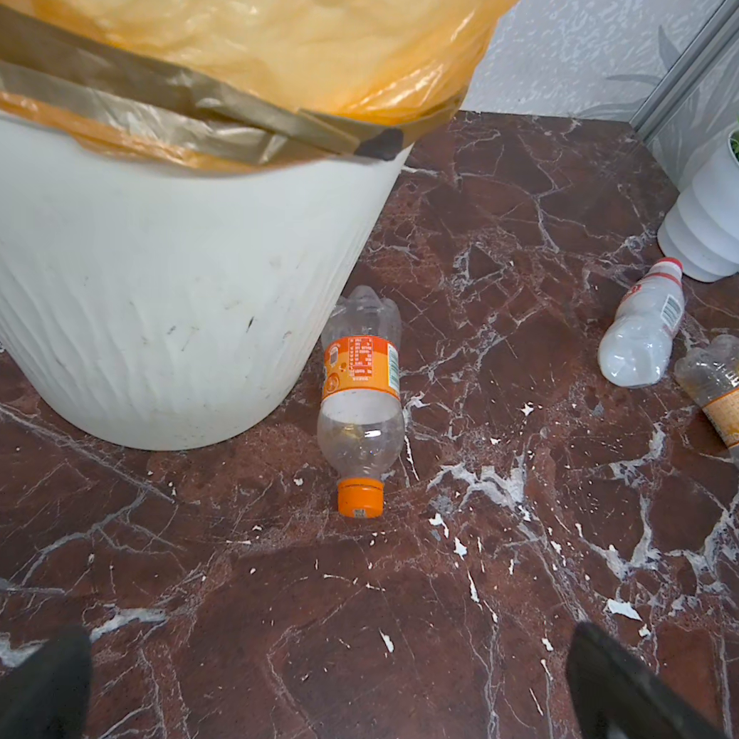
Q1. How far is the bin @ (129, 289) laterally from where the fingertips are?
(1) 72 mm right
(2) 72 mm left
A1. (2)

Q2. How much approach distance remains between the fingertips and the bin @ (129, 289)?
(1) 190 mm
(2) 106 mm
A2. (2)

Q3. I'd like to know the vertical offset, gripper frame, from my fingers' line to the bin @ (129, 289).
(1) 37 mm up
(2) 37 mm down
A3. (1)

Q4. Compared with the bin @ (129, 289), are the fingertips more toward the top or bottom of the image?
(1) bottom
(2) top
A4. (1)

